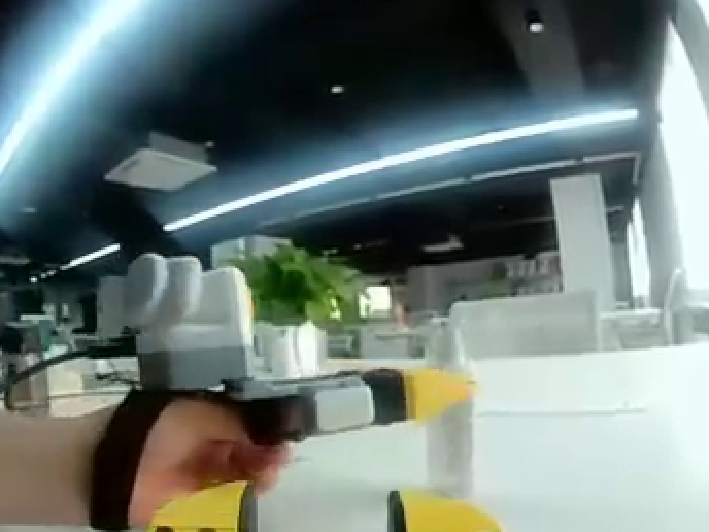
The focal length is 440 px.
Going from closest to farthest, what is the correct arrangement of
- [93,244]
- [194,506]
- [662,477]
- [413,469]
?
[194,506] → [662,477] → [413,469] → [93,244]

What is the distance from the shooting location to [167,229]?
5.276 metres

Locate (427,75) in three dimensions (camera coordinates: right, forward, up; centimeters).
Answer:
(56.6, 309.8, 145.7)

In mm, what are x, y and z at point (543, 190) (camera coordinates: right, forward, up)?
(2510, 5404, 1012)

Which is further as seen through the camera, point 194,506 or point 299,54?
point 299,54

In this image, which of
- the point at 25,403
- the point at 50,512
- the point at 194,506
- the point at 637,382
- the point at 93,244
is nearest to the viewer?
the point at 194,506

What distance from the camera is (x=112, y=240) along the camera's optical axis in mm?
5138

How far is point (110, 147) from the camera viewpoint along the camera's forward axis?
3531 millimetres

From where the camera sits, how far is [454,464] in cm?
26.4

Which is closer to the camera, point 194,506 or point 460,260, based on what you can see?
point 194,506

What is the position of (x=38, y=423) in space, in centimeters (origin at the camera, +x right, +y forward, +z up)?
(-16.9, 17.8, -8.3)

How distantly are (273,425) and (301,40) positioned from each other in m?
2.960

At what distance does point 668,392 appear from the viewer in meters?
0.441

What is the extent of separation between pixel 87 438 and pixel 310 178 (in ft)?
14.951

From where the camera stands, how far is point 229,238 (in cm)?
552.0

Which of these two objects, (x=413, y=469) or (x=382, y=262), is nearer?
(x=413, y=469)

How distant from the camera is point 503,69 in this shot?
2994 millimetres

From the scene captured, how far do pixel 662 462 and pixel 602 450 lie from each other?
65 millimetres

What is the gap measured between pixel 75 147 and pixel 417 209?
404.2 centimetres

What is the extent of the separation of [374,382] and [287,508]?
0.373 feet

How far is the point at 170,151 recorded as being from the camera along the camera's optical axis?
373.2cm

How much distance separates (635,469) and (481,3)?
2.852m

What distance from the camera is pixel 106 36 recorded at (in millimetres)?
2278
